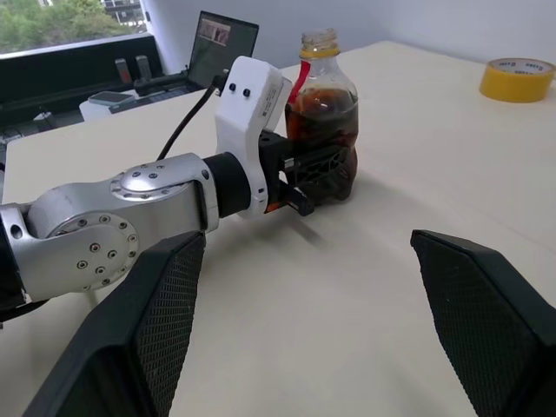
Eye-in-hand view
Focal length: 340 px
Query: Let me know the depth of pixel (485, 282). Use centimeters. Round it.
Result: 7
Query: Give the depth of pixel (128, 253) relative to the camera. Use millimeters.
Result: 207
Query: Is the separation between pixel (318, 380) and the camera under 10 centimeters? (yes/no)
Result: No
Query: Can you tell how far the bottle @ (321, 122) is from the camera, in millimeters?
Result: 274
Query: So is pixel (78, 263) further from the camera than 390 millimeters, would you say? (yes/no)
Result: No
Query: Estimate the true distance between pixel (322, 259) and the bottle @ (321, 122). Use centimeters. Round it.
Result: 11
